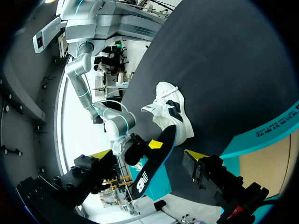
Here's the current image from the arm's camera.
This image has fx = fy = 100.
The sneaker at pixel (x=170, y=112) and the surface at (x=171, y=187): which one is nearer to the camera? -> the sneaker at pixel (x=170, y=112)
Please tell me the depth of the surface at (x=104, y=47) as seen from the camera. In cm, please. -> ~64.1 cm
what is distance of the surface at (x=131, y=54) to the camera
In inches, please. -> ~115.8 in
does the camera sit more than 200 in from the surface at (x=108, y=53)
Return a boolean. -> false
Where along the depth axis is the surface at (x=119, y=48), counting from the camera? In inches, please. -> ~138.8 in
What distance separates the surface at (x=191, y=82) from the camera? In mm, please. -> ~339 mm
